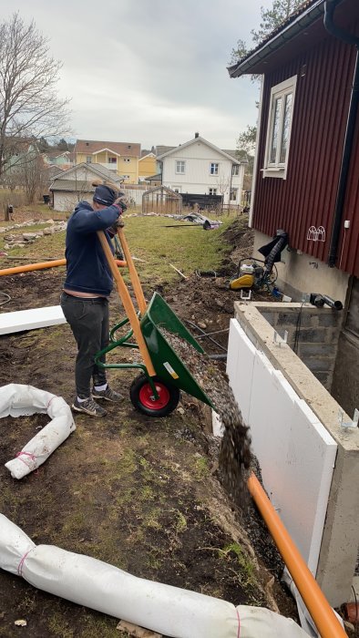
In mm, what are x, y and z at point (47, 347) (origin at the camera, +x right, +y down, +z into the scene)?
(-1549, 338, 5281)

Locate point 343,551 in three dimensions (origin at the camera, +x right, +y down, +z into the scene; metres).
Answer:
(1.09, 1.54, 2.97)

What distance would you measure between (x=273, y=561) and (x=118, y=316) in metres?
4.07

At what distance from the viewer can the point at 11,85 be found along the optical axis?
24328 millimetres

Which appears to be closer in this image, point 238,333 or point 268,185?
point 238,333

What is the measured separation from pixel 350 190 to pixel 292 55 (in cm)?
316

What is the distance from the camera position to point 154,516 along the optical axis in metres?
2.79

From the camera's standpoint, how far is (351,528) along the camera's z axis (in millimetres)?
2930

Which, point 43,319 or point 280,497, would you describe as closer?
point 280,497

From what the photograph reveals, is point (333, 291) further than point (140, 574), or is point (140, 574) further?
point (333, 291)

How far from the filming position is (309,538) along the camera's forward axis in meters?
3.15

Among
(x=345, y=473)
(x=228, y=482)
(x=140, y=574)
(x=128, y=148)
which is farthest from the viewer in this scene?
(x=128, y=148)

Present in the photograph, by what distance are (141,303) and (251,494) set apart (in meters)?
1.77

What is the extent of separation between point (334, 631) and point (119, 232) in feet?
9.31

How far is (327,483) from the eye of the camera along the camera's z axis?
2922 mm

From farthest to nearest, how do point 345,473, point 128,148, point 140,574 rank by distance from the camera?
1. point 128,148
2. point 345,473
3. point 140,574

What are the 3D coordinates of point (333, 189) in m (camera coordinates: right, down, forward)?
(2.07, -1.75, 6.06)

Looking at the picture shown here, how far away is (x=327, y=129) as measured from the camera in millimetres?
6203

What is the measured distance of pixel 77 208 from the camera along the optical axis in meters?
3.32

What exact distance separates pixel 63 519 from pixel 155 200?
30743 millimetres

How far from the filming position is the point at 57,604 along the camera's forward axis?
2.16 metres

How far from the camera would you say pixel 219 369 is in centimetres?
615

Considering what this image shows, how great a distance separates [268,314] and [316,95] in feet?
11.3
